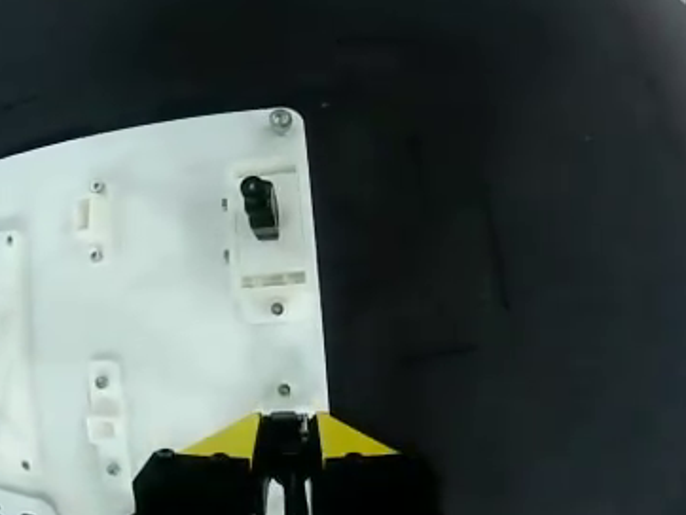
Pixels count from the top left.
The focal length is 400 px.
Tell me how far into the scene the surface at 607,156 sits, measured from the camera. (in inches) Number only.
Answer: 7.4
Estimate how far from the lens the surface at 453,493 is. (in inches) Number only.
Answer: 6.0
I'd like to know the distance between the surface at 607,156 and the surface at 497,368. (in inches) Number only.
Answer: 5.4
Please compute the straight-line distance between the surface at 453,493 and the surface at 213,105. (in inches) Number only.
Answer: 8.2
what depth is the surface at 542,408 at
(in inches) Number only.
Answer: 6.3
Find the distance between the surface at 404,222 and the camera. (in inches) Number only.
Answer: 6.7
